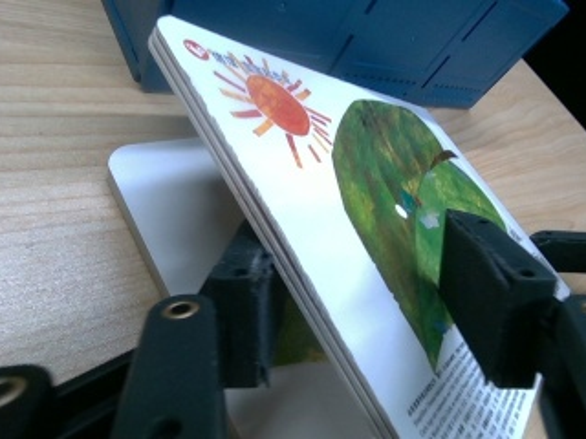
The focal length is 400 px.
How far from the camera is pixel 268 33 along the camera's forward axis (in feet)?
0.520

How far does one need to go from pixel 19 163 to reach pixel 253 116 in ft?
0.248

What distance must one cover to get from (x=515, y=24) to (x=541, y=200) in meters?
0.124

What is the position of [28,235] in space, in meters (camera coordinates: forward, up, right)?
(0.112, -0.004, -0.071)

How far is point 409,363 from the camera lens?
3.13 inches

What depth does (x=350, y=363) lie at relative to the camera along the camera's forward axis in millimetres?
72

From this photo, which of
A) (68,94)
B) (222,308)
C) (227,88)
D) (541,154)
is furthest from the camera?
(541,154)

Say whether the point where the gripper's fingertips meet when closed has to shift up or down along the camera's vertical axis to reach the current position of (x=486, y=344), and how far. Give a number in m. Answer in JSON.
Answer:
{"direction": "down", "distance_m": 0.018}

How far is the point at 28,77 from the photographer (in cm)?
13.9

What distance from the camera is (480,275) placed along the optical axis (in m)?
0.078

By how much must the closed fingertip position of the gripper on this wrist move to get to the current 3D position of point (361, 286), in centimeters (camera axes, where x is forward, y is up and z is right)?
(-2.8, -0.7, -0.4)

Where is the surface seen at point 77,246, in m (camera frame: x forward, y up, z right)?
(0.116, -0.007, -0.060)

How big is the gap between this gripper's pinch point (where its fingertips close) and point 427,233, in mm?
31

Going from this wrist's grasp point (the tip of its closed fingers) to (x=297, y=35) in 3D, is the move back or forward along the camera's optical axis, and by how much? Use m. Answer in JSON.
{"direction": "forward", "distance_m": 0.054}

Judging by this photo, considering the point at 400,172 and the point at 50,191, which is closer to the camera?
the point at 50,191

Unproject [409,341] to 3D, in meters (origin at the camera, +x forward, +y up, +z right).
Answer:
(0.083, -0.026, 0.025)

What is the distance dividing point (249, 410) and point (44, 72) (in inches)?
5.15

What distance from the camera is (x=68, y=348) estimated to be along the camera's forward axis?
4.02 inches

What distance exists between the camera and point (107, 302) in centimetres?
11.2

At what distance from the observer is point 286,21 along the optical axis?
157 mm

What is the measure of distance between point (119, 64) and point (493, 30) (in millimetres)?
203

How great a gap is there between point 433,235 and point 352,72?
0.109 metres

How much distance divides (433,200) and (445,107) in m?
0.157

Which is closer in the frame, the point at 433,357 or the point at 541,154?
the point at 433,357

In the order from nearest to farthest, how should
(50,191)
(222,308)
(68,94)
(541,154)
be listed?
(222,308) < (50,191) < (68,94) < (541,154)

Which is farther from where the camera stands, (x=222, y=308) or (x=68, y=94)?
(x=68, y=94)

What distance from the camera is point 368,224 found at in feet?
0.326
